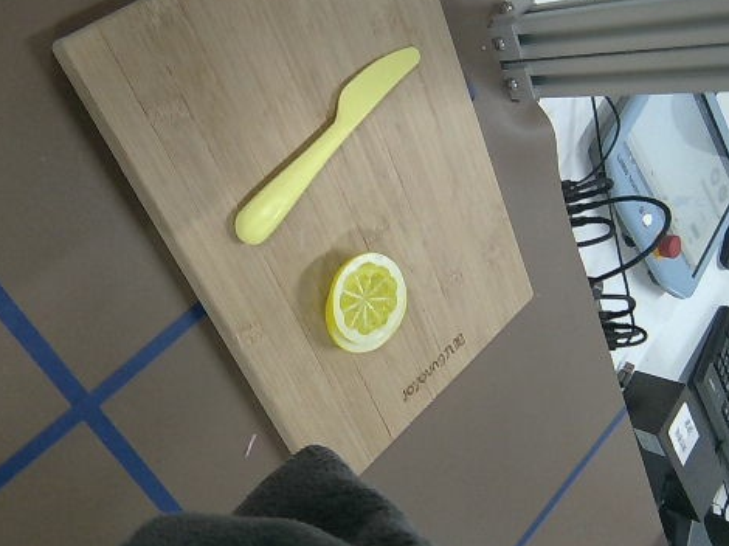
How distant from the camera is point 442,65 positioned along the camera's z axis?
48.3cm

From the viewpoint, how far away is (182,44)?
36.1cm

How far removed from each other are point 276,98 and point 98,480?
9.05 inches

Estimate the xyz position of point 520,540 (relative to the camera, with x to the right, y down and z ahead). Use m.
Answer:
(0.140, 0.241, 0.658)

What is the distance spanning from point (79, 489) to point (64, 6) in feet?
0.80

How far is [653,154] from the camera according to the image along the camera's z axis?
0.85 meters

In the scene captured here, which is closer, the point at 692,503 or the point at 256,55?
the point at 256,55

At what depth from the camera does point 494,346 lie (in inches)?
23.21

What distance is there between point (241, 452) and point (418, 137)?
9.11 inches

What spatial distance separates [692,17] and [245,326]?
0.32 metres

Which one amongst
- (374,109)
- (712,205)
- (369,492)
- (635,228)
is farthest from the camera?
(712,205)

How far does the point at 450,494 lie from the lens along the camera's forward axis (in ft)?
1.91

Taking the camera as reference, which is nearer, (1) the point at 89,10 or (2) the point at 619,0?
(1) the point at 89,10

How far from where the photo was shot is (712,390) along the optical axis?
1056mm

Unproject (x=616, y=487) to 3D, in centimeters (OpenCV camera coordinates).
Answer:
(26.1, 22.3, 76.1)

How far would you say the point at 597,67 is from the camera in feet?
1.59

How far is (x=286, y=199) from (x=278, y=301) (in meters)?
0.06

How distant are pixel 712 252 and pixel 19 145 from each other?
0.91 meters

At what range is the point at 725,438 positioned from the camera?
3.639ft

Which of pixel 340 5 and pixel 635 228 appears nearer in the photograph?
pixel 340 5

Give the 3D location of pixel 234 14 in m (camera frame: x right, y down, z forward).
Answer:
(-0.068, -0.136, 0.377)

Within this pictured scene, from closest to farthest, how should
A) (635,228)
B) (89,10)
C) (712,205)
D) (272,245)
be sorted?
(89,10), (272,245), (635,228), (712,205)

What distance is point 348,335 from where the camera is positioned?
43.8 centimetres
